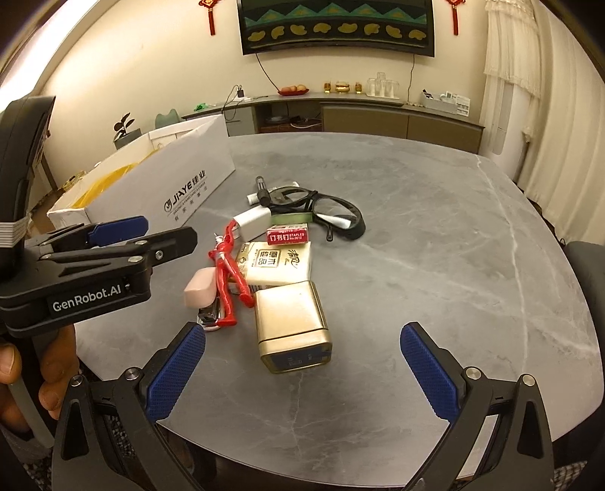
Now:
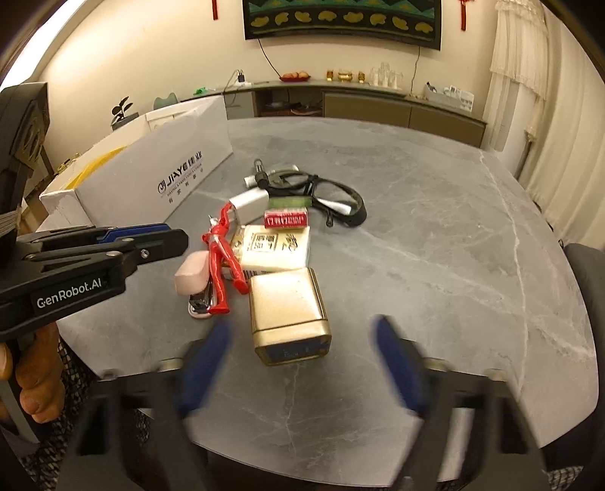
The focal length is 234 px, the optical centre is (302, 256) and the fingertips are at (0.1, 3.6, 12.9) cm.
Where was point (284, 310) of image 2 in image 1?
[287, 321]
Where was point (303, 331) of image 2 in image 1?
[305, 339]
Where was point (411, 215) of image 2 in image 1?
[408, 226]
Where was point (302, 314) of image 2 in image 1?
[304, 324]
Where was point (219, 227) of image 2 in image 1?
[225, 244]
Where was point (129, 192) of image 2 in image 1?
[137, 211]
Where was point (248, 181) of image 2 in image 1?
[251, 198]
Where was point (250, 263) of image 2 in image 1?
[255, 278]
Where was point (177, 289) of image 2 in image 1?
[187, 303]
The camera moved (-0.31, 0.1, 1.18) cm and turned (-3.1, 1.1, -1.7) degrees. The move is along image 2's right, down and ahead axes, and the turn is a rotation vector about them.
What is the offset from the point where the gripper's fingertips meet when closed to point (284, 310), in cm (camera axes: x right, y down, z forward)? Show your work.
In image 1: (287, 321)
Lens distortion: small
Corrected for the turn = (287, 321) rotated by (3.1, -1.1, 1.7) degrees = (281, 307)
Shift in x = 281 - 284 = -3 px, too small to triangulate
Depth ≈ 13.9 cm
Right of the camera = (x - centre x) × depth / focal length = (284 - 302) × 13.9 / 234 = -1.1 cm
Down from the camera = (y - centre y) × depth / focal length = (310 - 256) × 13.9 / 234 = 3.2 cm
From the fingertips = (right, down, depth) - fingertips = (-1.1, 3.2, 13.9) - (0.1, 3.6, 12.9) = (-1.2, -0.4, 1.0) cm
Would the fingertips close on that exact spot? maybe
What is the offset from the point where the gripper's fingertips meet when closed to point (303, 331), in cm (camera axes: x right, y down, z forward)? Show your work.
In image 1: (305, 339)
Lens distortion: small
Corrected for the turn = (305, 339) rotated by (3.1, -1.1, 1.7) degrees = (298, 325)
Shift in y = 325 - 331 = -6 px, too small to triangulate
Depth ≈ 12.9 cm
Right of the camera ≈ 0.1 cm
Down from the camera ≈ 4.3 cm
From the fingertips = (right, down, depth) - fingertips = (0.1, 4.3, 12.9) - (0.1, 3.6, 12.9) = (0.0, 0.7, 0.0) cm
Would the fingertips close on that exact spot? yes
